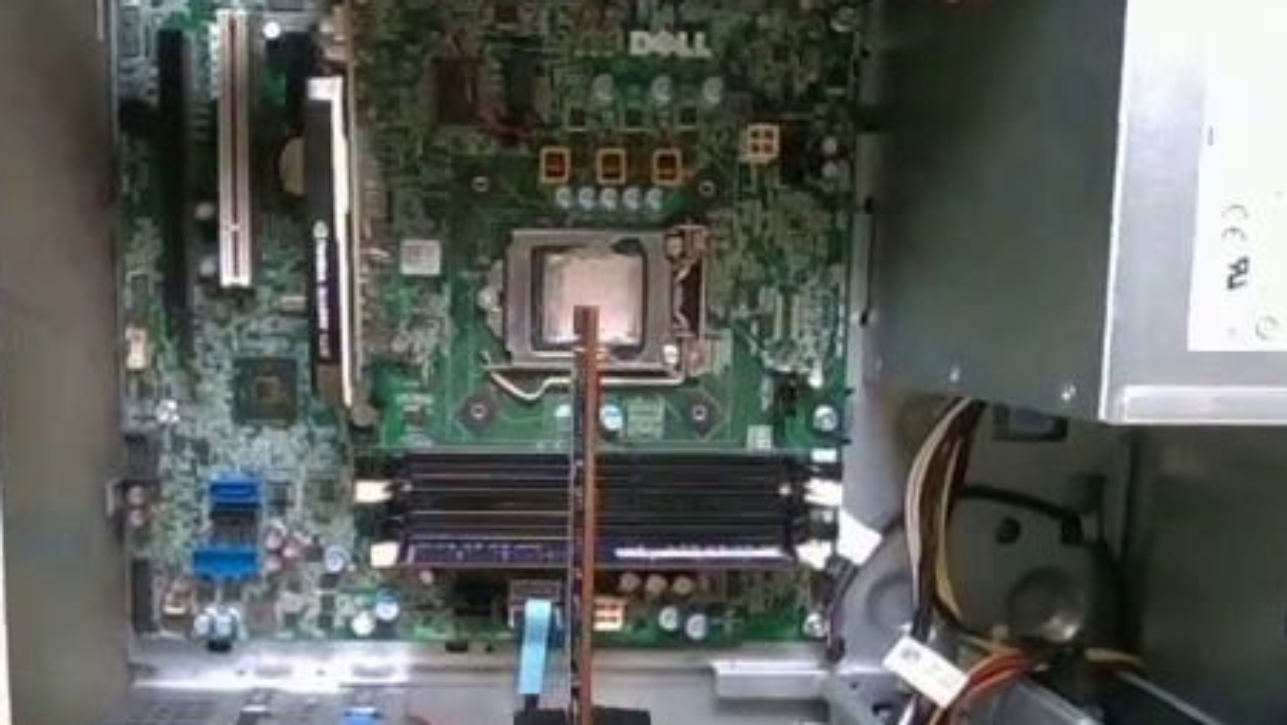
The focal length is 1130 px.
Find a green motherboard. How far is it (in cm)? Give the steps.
Location: (620, 141)
Edges: (124, 272), (848, 272)
Apparent size = 848 - 124 = 724 px
Physical size ≈ 24.4 cm
Depth = focal length × physical size / apparent size = 1130 × 24.4 / 724 = 38.1 cm
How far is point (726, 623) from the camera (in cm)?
39.7
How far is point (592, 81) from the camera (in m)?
0.37
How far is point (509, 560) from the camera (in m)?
0.37
